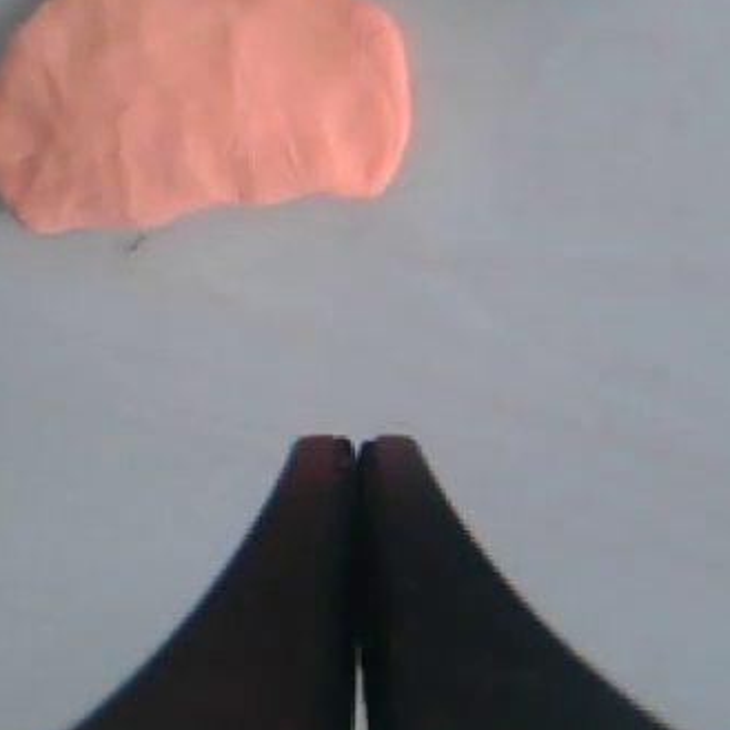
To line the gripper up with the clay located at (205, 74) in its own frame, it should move 24 mm left and 32 mm up.
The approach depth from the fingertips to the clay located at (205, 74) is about 78 mm.
